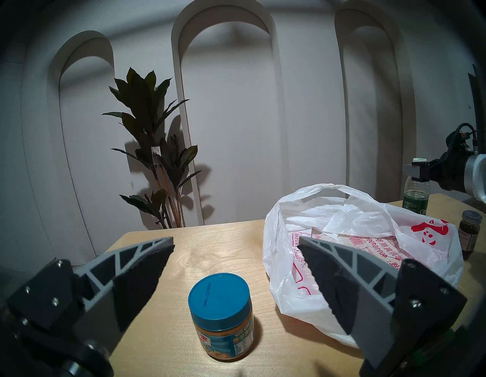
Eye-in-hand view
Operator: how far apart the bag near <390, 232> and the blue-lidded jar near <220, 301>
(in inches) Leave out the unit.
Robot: 17
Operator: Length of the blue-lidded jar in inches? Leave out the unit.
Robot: 4
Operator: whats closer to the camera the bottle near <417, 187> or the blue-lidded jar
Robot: blue-lidded jar
